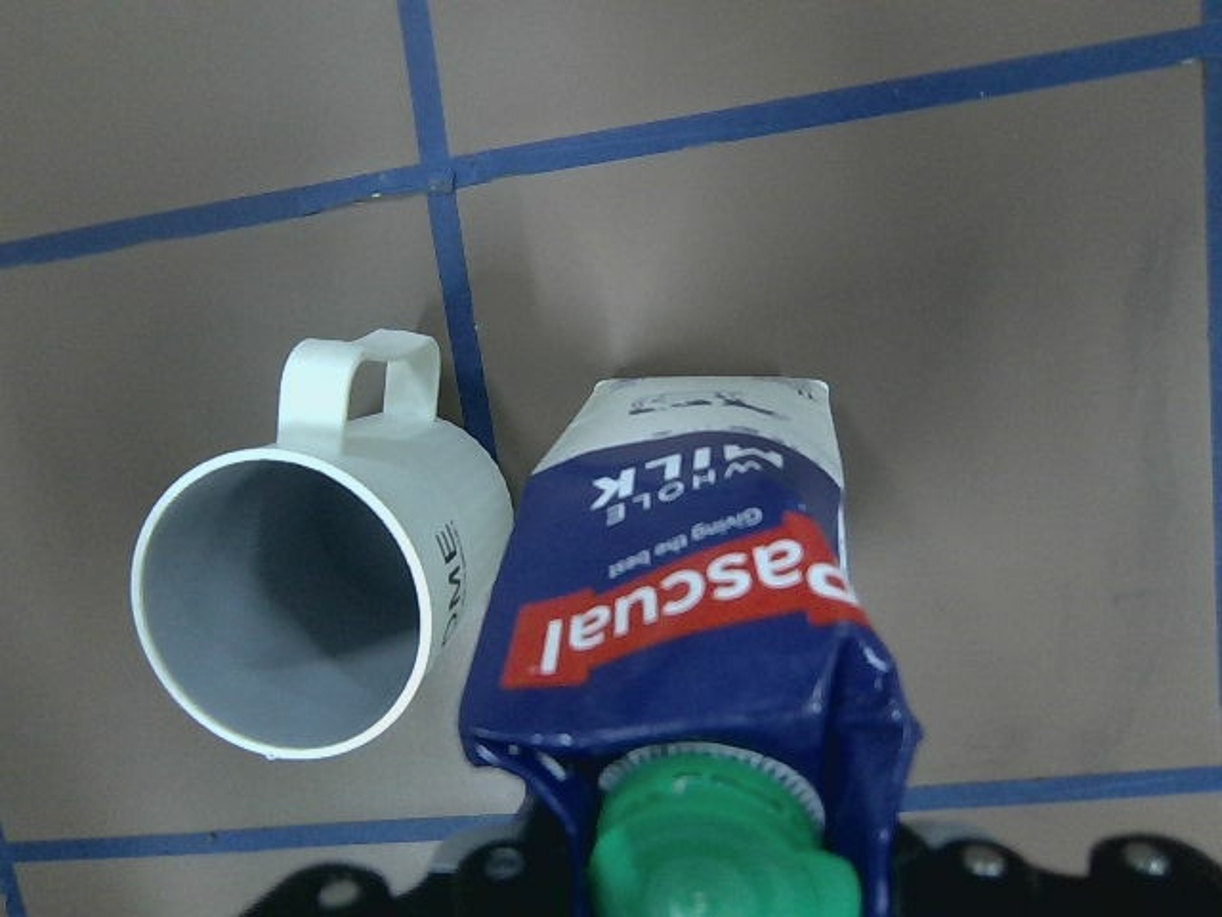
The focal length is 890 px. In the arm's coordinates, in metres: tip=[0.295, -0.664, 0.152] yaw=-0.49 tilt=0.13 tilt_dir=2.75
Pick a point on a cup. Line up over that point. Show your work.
Cup: at (312, 564)
Where the gripper would land: (707, 569)
Gap right in the image: about -0.134 m
Gap up in the image: about 0.007 m
Image right, in the arm's axes = (cos(yaw), sin(yaw)) = (cos(-0.49), sin(-0.49)) = (0.882, -0.471)
Image up, in the arm's axes = (-sin(yaw), cos(yaw)) = (0.471, 0.882)
Move = gap right * image right + gap up * image up = -0.134 * (0.882, -0.471) + 0.007 * (0.471, 0.882) = (-0.115, 0.069) m
Target = tip + move = (0.295, -0.664) + (-0.115, 0.069) = (0.180, -0.595) m
Distance to move = sqrt((-0.115)^2 + 0.069^2) = 0.134 m
Already lined up (within 0.02 m)? 0.134 >= 0.02, so no
